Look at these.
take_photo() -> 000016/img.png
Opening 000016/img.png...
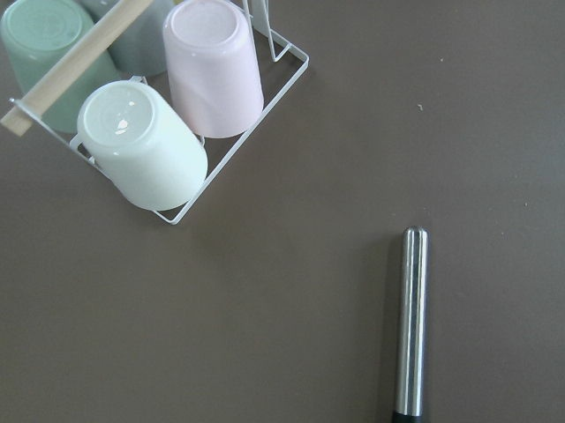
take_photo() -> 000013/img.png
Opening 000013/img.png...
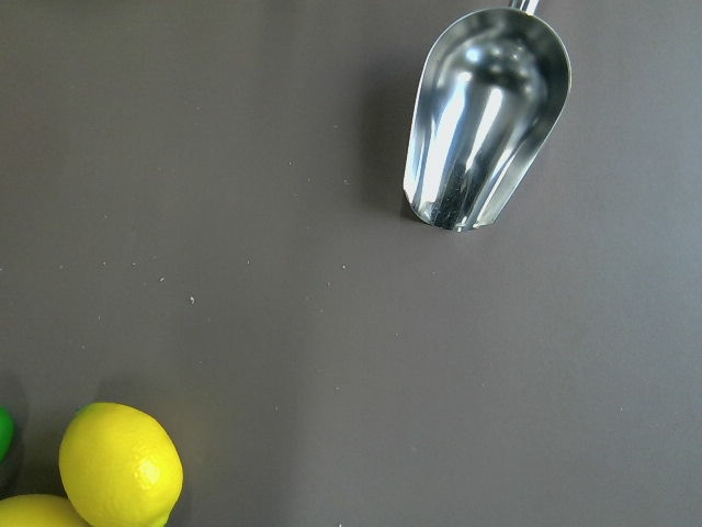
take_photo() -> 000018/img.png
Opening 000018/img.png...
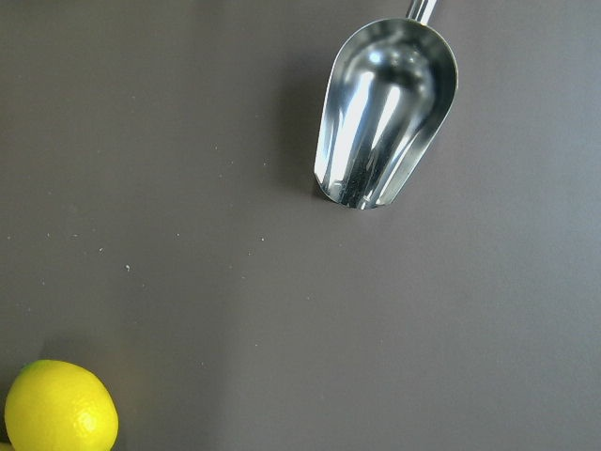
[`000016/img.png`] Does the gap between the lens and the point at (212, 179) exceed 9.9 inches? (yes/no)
Yes
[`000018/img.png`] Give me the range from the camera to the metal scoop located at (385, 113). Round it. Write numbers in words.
Fourteen inches
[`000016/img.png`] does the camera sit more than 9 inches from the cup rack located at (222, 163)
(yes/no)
Yes
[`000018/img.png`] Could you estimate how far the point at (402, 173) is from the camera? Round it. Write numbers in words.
Fourteen inches
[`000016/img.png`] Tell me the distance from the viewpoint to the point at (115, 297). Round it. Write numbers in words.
Fifteen inches
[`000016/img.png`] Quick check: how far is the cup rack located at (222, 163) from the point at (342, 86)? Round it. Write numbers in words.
Six inches
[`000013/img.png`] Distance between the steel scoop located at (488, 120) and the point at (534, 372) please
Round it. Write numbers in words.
Seven inches
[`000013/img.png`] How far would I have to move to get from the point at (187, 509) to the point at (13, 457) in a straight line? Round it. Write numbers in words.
Five inches
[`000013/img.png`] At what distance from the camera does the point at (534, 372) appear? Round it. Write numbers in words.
Fourteen inches
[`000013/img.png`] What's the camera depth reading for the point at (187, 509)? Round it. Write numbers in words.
Fourteen inches
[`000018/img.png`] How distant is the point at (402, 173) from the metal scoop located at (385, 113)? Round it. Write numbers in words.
Two inches
